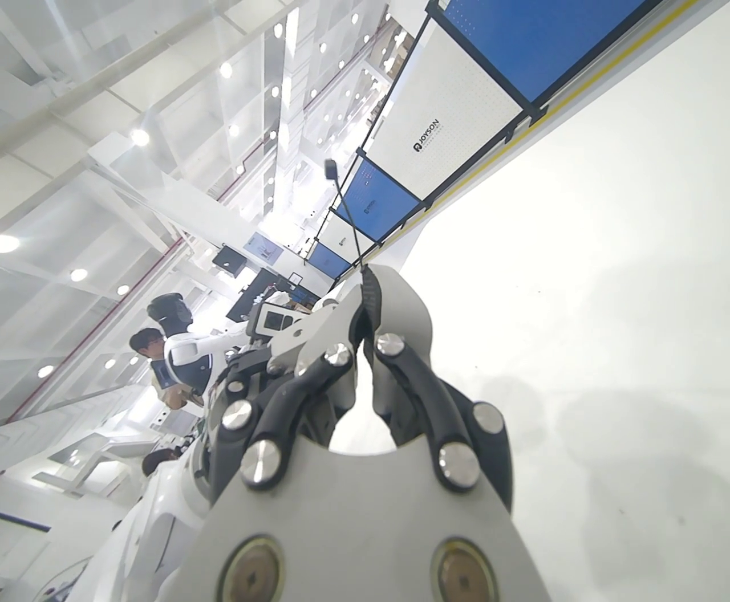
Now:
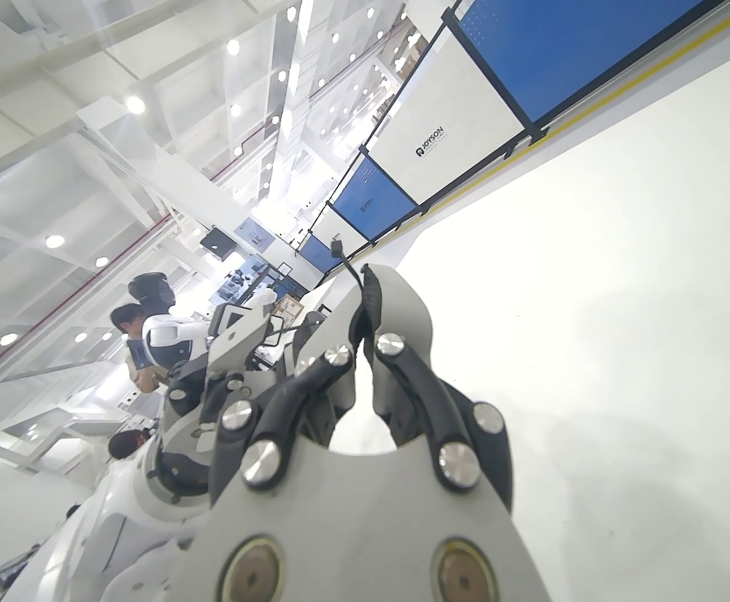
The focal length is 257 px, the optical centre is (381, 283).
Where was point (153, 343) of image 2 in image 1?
[175, 362]
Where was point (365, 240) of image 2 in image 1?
[371, 242]
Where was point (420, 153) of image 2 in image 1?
[417, 148]
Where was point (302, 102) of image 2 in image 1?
[297, 115]
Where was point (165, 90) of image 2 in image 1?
[166, 119]
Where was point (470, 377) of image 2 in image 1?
[492, 360]
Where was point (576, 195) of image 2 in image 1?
[588, 157]
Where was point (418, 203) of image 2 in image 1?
[421, 198]
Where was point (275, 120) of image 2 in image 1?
[272, 135]
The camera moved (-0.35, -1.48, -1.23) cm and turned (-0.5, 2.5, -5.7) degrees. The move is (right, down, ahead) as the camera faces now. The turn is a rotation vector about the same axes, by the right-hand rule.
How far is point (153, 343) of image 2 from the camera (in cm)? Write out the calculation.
Match in image 1: (175, 362)
Lens distortion: small
Without the rotation = (175, 362) rotated by (0.5, -2.5, 5.7) degrees = (149, 340)
Disparity in x = 149 − 153 = -4 px, too small to triangulate
Estimated depth ≈ 106.4 cm
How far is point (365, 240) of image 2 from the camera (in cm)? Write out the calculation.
Match in image 1: (371, 242)
Lens distortion: small
Without the rotation = (371, 242) rotated by (0.5, -2.5, 5.7) degrees = (364, 238)
Disparity in y = 238 − 240 = -2 px, too small to triangulate
Estimated depth ≈ 395.5 cm
